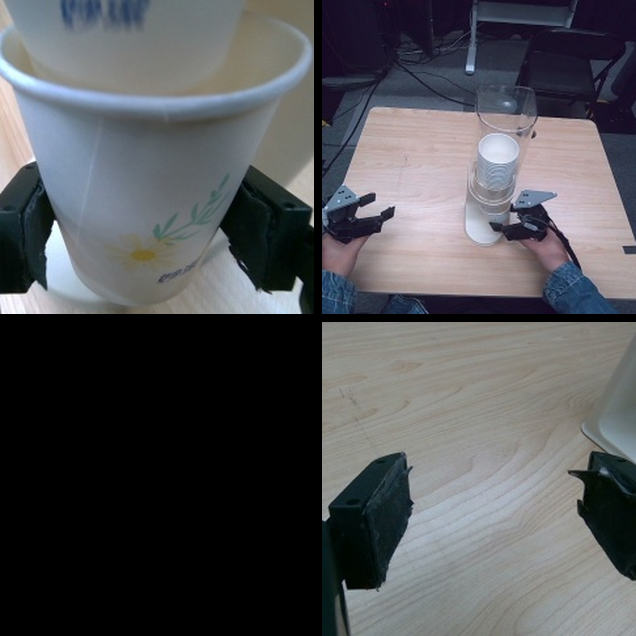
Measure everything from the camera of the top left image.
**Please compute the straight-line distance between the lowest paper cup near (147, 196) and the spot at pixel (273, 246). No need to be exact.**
4 centimeters

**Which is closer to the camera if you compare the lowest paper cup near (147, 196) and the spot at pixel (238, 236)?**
the lowest paper cup near (147, 196)

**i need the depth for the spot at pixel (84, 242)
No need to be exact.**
7 centimeters

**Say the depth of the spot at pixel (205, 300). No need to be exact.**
13 centimeters

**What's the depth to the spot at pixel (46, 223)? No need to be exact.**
8 centimeters

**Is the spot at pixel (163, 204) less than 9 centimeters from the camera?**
yes

